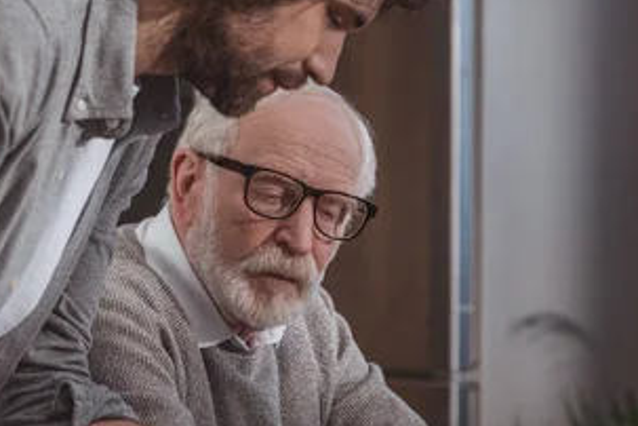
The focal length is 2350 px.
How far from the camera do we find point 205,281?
249 cm

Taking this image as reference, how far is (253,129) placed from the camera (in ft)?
8.25

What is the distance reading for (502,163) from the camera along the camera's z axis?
3358 millimetres

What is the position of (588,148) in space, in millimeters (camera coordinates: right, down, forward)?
(412, -98, 3620)

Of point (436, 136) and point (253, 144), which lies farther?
point (436, 136)

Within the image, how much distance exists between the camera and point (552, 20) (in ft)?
11.5

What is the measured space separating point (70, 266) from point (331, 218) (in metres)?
0.46

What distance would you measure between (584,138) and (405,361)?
1.66 ft

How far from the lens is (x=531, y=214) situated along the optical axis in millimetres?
3452

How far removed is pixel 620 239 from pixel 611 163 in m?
0.13

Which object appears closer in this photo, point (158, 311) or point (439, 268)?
point (158, 311)

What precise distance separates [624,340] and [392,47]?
2.43 feet

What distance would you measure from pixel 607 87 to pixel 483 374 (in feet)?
1.87

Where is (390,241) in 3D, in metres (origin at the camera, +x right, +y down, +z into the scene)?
(0.10, 0.04, 3.32)

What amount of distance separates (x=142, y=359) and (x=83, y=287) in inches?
5.7

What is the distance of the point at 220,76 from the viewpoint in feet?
6.36

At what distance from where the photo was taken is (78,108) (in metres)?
1.85

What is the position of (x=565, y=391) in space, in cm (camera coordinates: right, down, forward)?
(37, 27, 358)

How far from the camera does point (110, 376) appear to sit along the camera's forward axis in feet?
7.62

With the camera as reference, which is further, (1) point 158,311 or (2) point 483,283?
(2) point 483,283

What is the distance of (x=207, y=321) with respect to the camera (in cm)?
248
